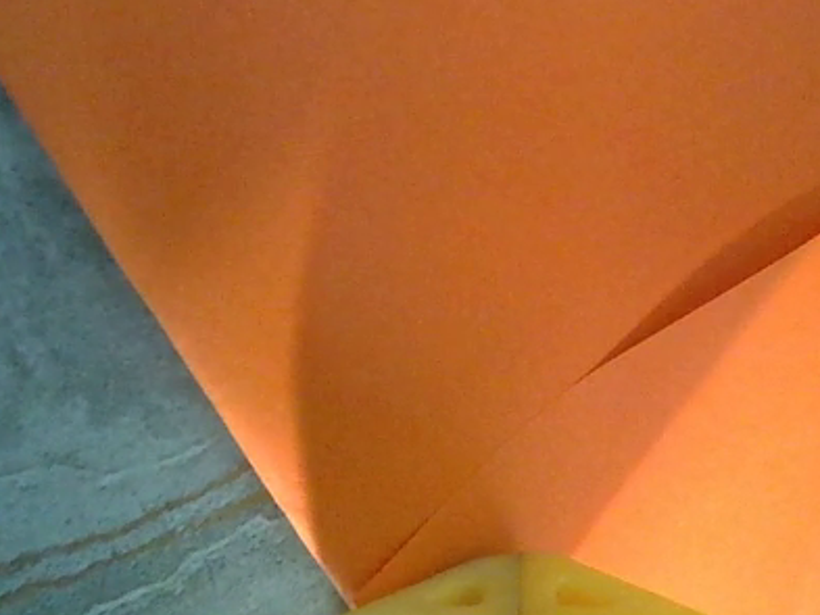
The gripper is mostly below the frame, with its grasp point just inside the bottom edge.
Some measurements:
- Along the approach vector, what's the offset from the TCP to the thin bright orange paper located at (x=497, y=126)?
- 1.2cm
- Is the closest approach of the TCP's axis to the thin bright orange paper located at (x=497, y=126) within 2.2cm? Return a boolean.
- False
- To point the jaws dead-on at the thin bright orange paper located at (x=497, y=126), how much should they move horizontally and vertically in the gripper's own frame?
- 0.2cm to the left, 5.1cm up
